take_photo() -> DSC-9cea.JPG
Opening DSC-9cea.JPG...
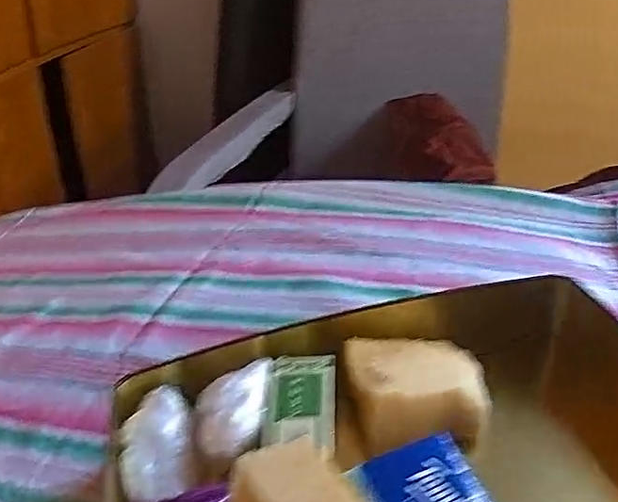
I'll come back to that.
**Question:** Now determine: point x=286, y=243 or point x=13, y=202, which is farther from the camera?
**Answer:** point x=13, y=202

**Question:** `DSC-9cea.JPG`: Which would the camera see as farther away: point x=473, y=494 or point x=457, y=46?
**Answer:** point x=457, y=46

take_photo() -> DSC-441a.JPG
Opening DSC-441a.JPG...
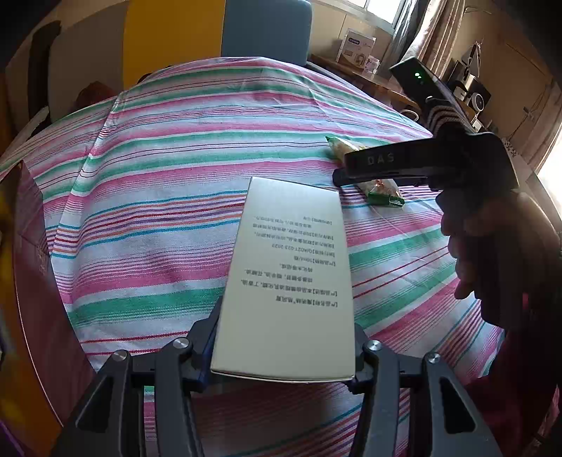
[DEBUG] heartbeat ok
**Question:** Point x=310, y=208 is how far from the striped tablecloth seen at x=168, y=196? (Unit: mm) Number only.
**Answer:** 113

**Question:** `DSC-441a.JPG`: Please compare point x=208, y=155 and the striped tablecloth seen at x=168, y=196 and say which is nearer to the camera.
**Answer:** striped tablecloth seen at x=168, y=196

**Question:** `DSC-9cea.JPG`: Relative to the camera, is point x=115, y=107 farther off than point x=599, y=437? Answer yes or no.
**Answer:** yes

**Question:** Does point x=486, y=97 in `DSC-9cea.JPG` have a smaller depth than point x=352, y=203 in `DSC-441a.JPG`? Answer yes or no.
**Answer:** no

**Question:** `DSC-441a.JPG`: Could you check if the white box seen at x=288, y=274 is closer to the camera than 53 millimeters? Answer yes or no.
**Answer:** no

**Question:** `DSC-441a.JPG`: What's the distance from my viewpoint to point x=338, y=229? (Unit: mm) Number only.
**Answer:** 106

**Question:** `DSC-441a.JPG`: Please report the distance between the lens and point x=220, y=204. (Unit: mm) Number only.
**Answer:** 158

